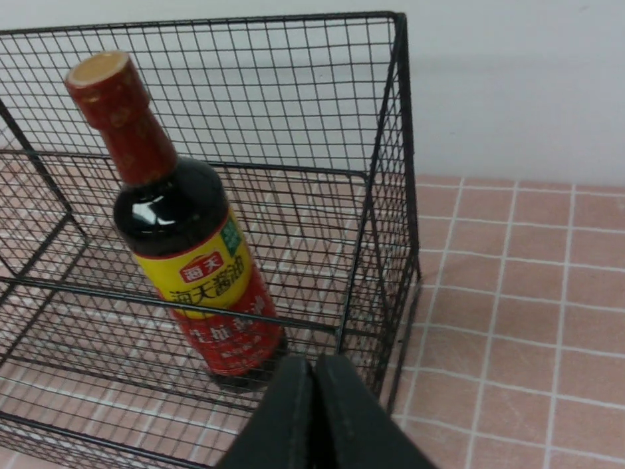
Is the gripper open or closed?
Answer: The gripper looks closed, with its dark fingertips close together at the bottom of the view.
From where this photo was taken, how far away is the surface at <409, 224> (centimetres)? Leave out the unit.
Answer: 45.0
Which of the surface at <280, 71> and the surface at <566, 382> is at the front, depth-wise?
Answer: surface at <566, 382>
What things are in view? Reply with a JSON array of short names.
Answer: ["bottle", "wire rack", "tiled surface", "white wall", "gripper"]
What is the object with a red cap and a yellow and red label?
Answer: It is a bottle filled with dark liquid.
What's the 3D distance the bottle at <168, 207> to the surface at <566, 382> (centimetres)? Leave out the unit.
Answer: 29.6
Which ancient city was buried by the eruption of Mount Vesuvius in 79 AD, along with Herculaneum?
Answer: Pompeii was buried by that eruption.
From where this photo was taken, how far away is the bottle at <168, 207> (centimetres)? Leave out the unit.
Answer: 29.8
